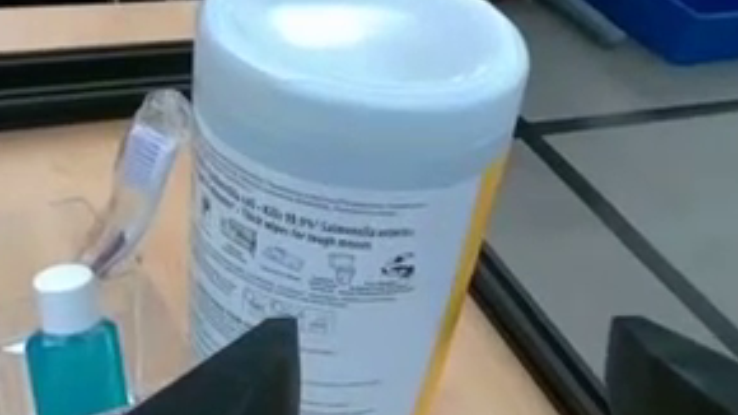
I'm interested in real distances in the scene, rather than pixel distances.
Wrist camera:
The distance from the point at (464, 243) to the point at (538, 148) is 208.9 centimeters.
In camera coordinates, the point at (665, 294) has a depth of 186.5 centimeters.
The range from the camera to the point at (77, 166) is 52.8 centimeters.
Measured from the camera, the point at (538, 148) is 229.7 centimeters away.
